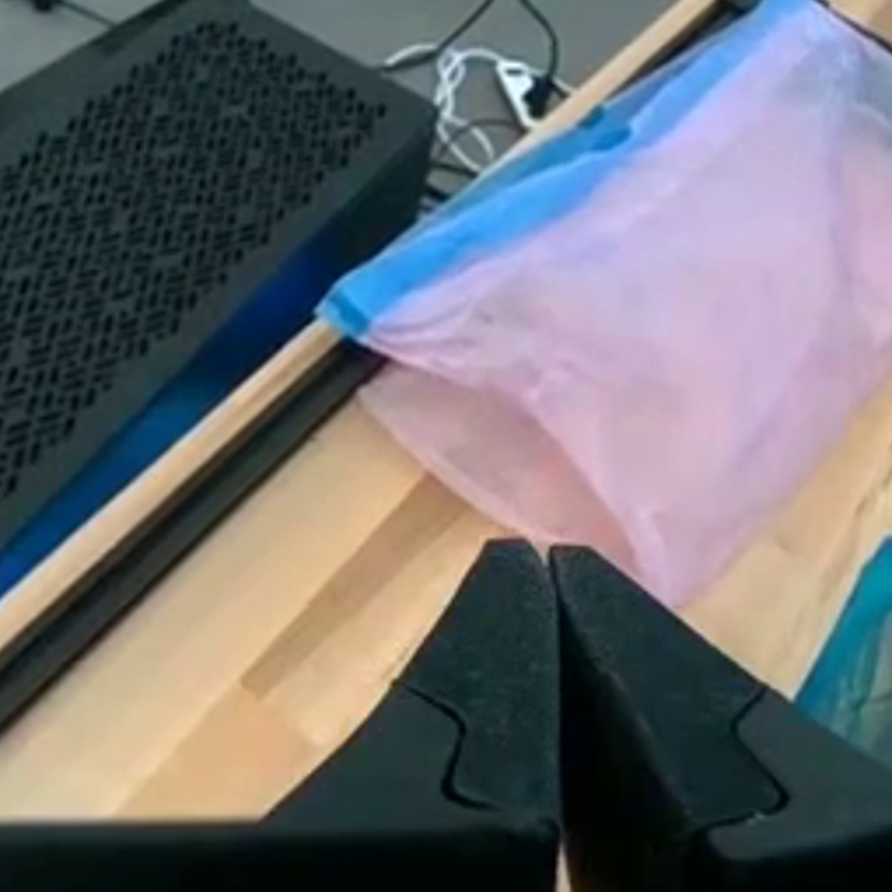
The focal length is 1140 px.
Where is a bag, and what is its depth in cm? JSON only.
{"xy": [648, 309], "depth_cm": 55.3}
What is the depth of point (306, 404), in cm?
52.5
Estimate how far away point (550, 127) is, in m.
0.682
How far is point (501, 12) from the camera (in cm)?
206.2
